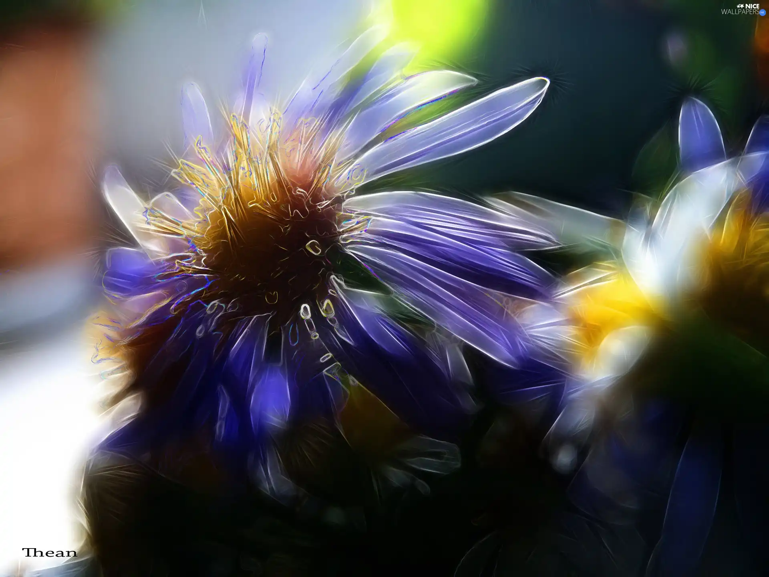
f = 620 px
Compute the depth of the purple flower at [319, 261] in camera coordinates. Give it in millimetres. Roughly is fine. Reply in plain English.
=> The purple flower at [319, 261] sits about 43 mm away.
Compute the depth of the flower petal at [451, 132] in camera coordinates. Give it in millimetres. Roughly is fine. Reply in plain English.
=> The flower petal at [451, 132] sits about 41 mm away.
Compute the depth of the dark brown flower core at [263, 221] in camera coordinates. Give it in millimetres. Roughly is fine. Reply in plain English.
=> The dark brown flower core at [263, 221] sits about 43 mm away.
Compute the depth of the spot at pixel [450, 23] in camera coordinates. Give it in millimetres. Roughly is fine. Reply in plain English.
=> The spot at pixel [450, 23] sits about 41 mm away.
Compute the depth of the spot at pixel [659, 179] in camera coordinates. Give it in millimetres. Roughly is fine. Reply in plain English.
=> The spot at pixel [659, 179] sits about 41 mm away.
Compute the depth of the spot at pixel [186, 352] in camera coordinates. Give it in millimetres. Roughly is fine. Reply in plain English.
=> The spot at pixel [186, 352] sits about 43 mm away.
